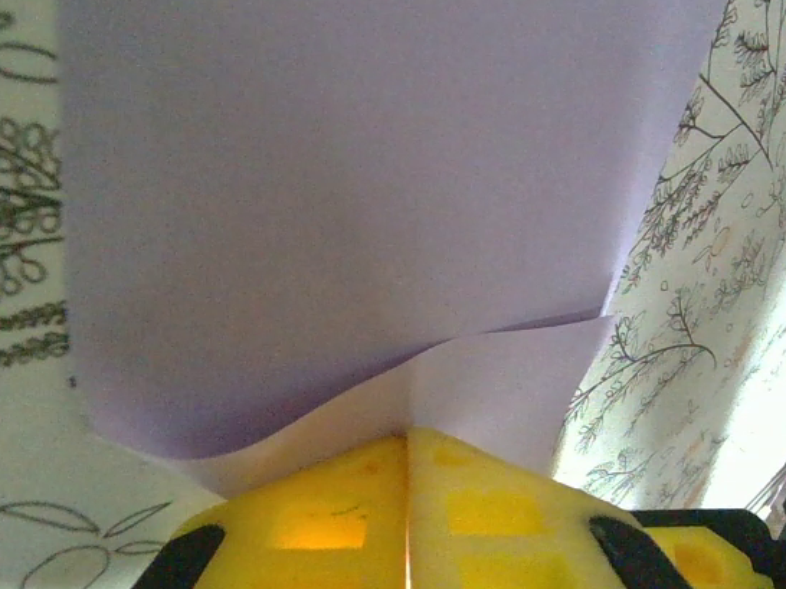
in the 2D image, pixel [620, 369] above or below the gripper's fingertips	Above.
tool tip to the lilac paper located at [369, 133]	5.6 cm.
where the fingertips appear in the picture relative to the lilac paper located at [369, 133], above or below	Below.
